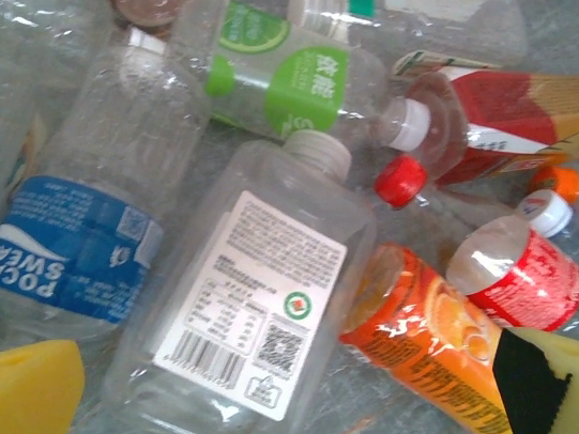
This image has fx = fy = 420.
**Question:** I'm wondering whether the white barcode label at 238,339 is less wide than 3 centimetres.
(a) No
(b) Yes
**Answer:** a

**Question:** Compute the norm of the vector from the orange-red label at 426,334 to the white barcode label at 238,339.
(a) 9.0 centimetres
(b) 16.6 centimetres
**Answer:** a

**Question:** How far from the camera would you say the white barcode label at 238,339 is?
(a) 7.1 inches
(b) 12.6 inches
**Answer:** a

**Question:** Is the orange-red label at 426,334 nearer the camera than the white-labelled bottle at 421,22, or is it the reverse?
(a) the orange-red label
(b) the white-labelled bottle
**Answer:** a

